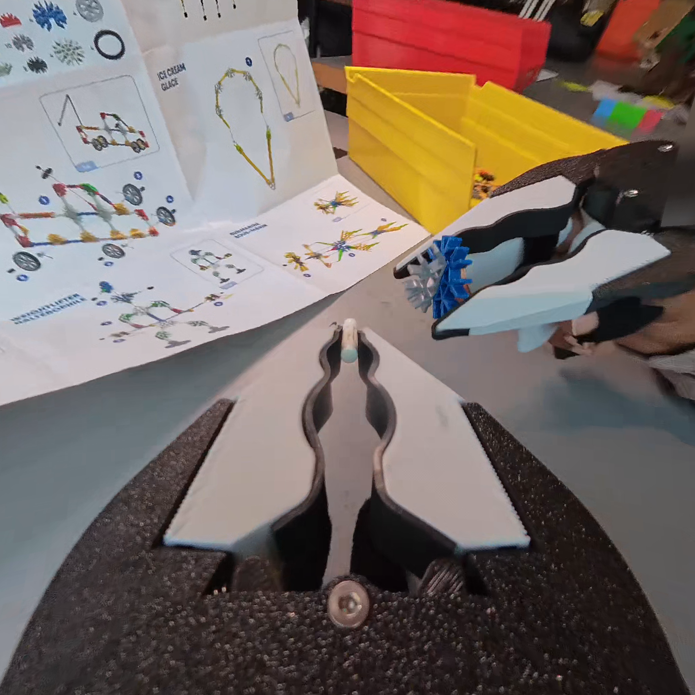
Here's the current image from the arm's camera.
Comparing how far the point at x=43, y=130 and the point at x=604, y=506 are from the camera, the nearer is the point at x=604, y=506.
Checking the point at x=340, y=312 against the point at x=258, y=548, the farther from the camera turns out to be the point at x=340, y=312.
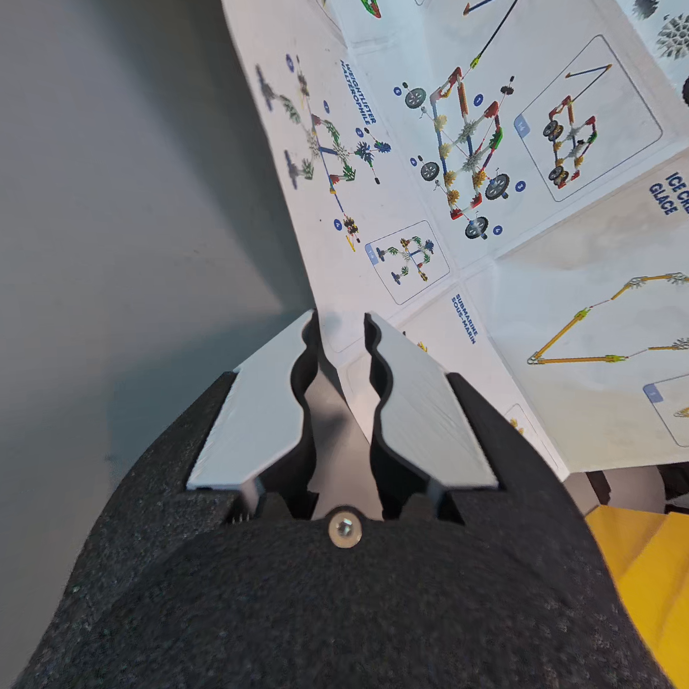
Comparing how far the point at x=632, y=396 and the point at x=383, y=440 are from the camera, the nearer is the point at x=383, y=440.
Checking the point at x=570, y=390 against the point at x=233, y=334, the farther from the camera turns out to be the point at x=570, y=390.
